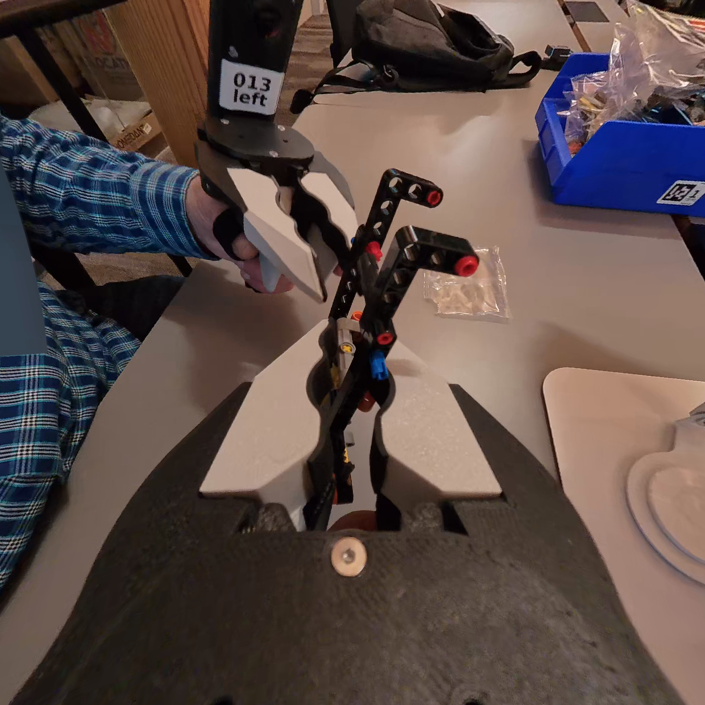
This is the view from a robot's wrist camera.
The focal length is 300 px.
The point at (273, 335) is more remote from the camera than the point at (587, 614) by 26 cm.
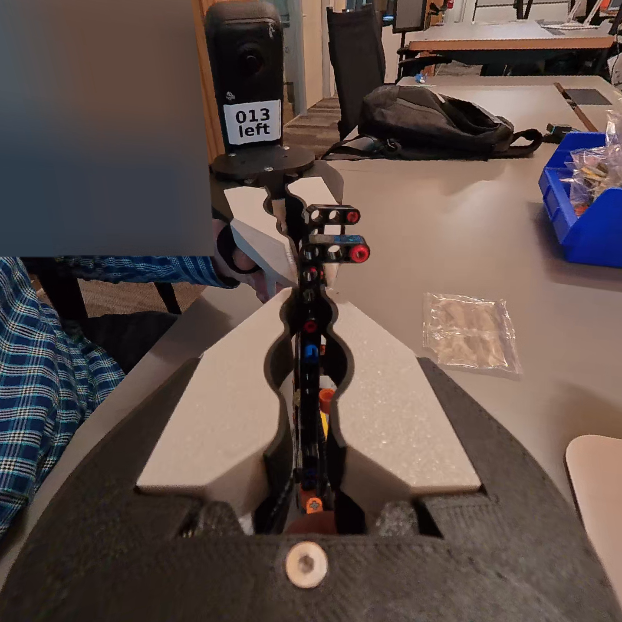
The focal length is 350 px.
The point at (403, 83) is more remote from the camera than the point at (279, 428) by 142 cm.
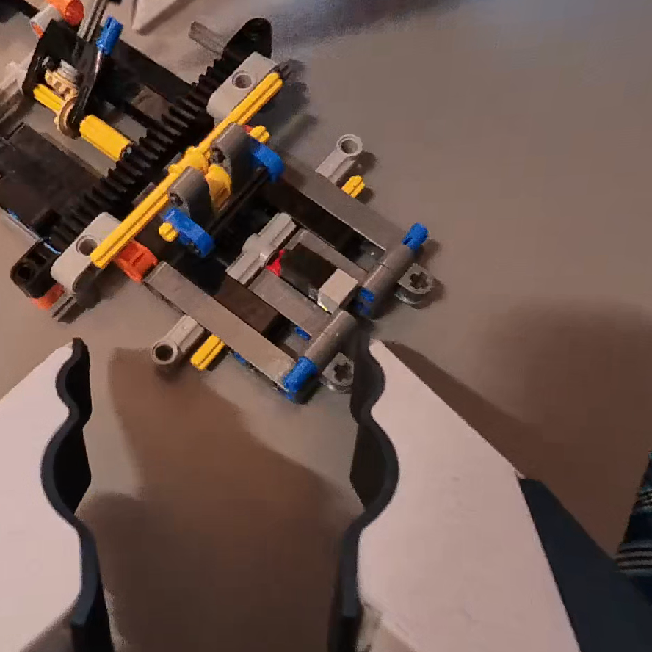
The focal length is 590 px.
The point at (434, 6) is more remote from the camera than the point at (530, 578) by 15 cm.
